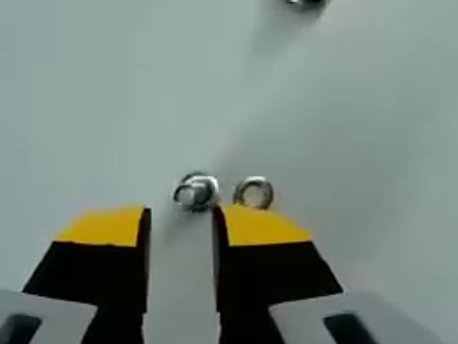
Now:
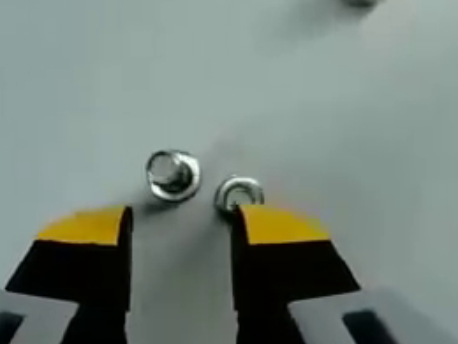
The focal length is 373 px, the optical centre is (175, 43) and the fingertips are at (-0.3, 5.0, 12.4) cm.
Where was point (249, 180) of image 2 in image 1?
[258, 178]
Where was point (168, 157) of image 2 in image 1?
[188, 182]
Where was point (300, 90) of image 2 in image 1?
[278, 96]
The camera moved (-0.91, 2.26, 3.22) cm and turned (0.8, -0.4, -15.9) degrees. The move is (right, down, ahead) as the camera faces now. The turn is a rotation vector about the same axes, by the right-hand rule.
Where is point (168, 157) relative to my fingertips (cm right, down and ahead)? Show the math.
Match in image 1: (188, 182)
Lens distortion: too large to triangulate
Depth by eye ~ 13.5 cm
Right of the camera ~ -0.3 cm
Down from the camera ~ 4.3 cm
From the fingertips = (right, down, depth) - fingertips = (-0.3, 4.3, 13.5) - (-0.3, 5.0, 12.4) = (0.0, -0.7, 1.1) cm
Would closing now pinch that exact spot? maybe
